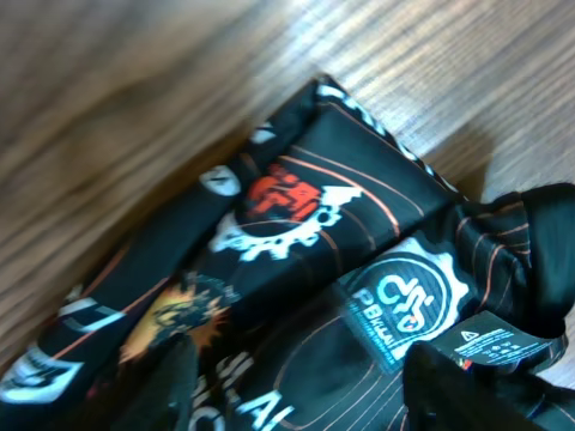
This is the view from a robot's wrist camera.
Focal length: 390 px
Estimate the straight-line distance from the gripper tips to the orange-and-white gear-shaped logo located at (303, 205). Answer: Distance from the claw tips to the orange-and-white gear-shaped logo located at (303, 205) is estimated at 43 millimetres.
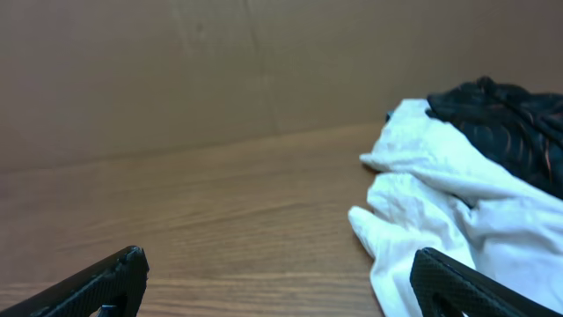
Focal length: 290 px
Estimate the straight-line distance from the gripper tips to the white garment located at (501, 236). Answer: Distance from the claw tips to the white garment located at (501, 236) is estimated at 222 millimetres.
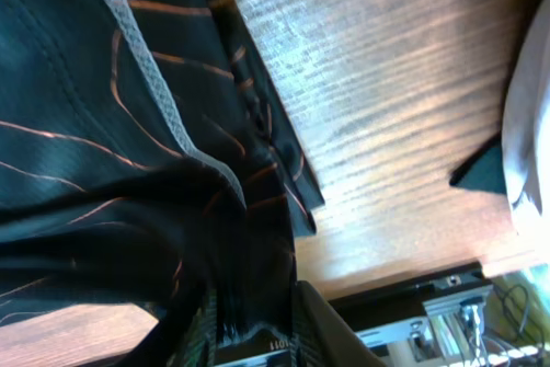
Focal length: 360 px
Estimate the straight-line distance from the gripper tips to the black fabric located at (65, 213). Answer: Distance from the claw tips to the black fabric located at (65, 213) is estimated at 71 millimetres.
